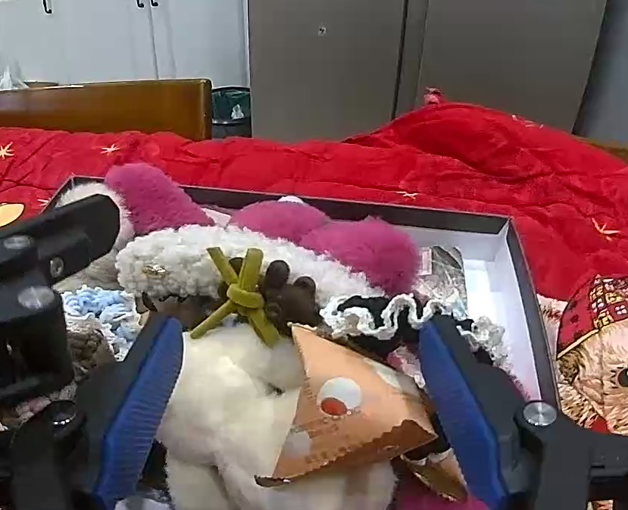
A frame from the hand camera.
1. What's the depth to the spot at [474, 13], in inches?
About 37.2 inches from the camera.
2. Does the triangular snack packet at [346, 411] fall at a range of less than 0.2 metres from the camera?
yes
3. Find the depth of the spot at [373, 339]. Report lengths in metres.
Maybe 0.131 metres.
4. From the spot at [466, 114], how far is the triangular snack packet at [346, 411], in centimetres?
Estimated: 33.9 centimetres.
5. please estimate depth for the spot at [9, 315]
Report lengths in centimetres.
Somewhere near 6.9 centimetres.
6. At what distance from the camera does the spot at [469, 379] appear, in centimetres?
That's 9.4 centimetres.
